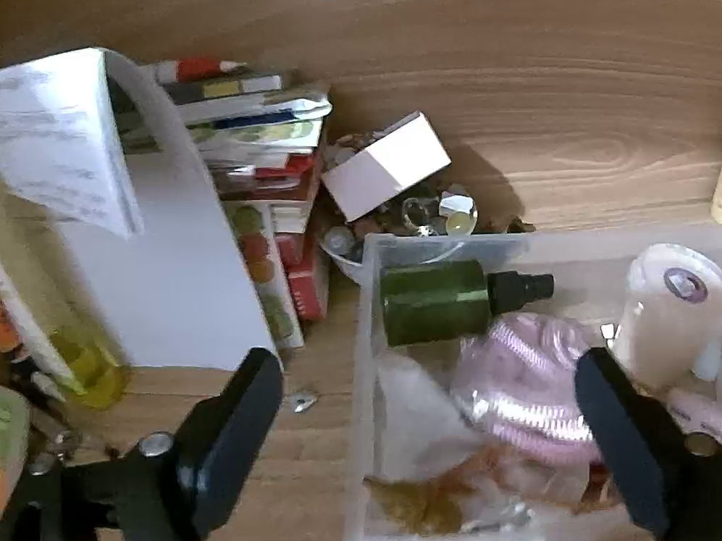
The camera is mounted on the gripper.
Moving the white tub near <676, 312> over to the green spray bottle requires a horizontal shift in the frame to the left.
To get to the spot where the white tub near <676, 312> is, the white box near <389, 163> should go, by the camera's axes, 0.15 metres right, 0.08 metres down and 0.05 metres back.
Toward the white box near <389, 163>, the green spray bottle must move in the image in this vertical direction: up.
